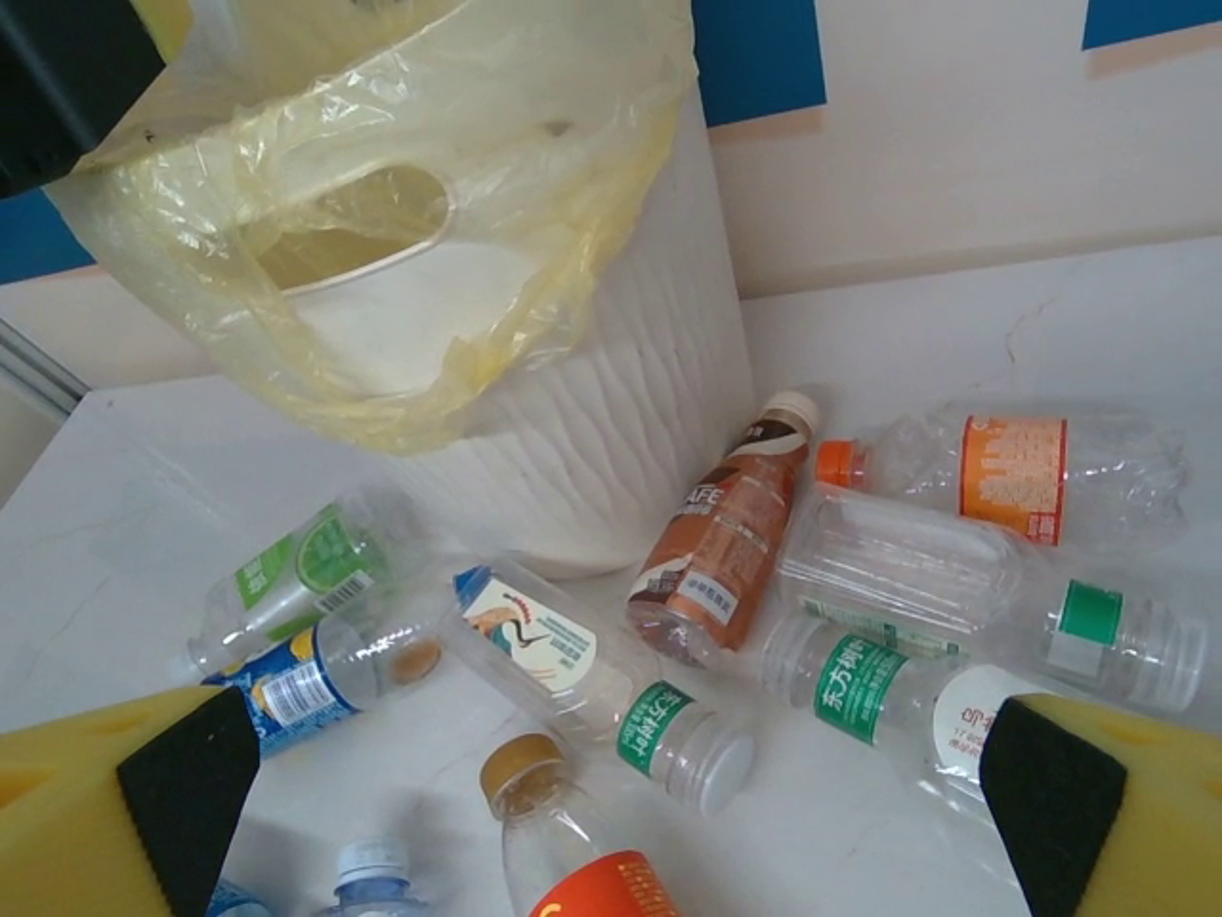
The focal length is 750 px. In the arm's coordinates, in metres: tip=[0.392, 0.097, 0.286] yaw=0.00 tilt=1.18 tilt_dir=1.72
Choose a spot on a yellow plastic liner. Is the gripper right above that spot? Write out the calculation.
Yellow plastic liner: at (382, 191)
Where the gripper would land: below the image
Offset right in the image ~ -0.074 m
Offset up in the image ~ 0.165 m
Image right, in the arm's axes = (cos(yaw), sin(yaw)) = (cos(0.00), sin(0.00)) = (1.000, 0.000)
Image up, in the arm's axes = (-sin(yaw), cos(yaw)) = (0.000, 1.000)
Move = offset right * image right + offset up * image up = -0.074 * (1.000, 0.000) + 0.165 * (0.000, 1.000) = (-0.074, 0.165) m
Goal = tip + move = (0.392, 0.097) + (-0.074, 0.165) = (0.318, 0.262) m
Distance to move = sqrt((-0.074)**2 + 0.165**2) = 0.181 m
Lined up (within 0.02 m)? 0.181 >= 0.02, so no
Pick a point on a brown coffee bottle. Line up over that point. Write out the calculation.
Brown coffee bottle: at (722, 535)
Where the gripper would land: below the image
Offset right in the image ~ -0.019 m
Offset up in the image ~ 0.169 m
Image right, in the arm's axes = (cos(yaw), sin(yaw)) = (cos(0.00), sin(0.00)) = (1.000, 0.000)
Image up, in the arm's axes = (-sin(yaw), cos(yaw)) = (0.000, 1.000)
Move = offset right * image right + offset up * image up = -0.019 * (1.000, 0.000) + 0.169 * (0.000, 1.000) = (-0.019, 0.169) m
Goal = tip + move = (0.392, 0.097) + (-0.019, 0.169) = (0.373, 0.266) m
Distance to move = sqrt((-0.019)**2 + 0.169**2) = 0.170 m
Lined up before the move (within 0.02 m)? 0.170 >= 0.02, so no
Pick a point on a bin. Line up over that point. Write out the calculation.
Bin: at (573, 421)
Where the gripper would land: below the image
Offset right in the image ~ -0.064 m
Offset up in the image ~ 0.182 m
Image right, in the arm's axes = (cos(yaw), sin(yaw)) = (cos(0.00), sin(0.00)) = (1.000, 0.000)
Image up, in the arm's axes = (-sin(yaw), cos(yaw)) = (0.000, 1.000)
Move = offset right * image right + offset up * image up = -0.064 * (1.000, 0.000) + 0.182 * (0.000, 1.000) = (-0.064, 0.182) m
Goal = tip + move = (0.392, 0.097) + (-0.064, 0.182) = (0.328, 0.279) m
Distance to move = sqrt((-0.064)**2 + 0.182**2) = 0.193 m
Lined up before the move (within 0.02 m)? 0.193 >= 0.02, so no
